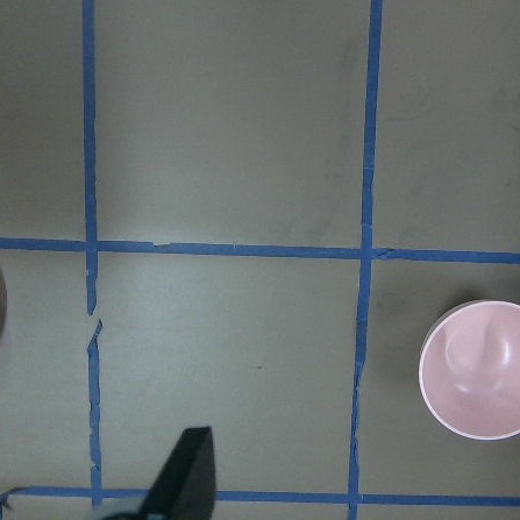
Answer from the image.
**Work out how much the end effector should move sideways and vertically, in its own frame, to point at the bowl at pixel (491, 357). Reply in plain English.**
To line the gripper up with the bowl at pixel (491, 357) in its own frame, it should move 0.128 m to the right and 0.082 m down.

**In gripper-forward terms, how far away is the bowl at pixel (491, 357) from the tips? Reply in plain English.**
Ignoring sideways offset, the bowl at pixel (491, 357) is ahead of the fingertips along the gripper's axis by 0.329 m.

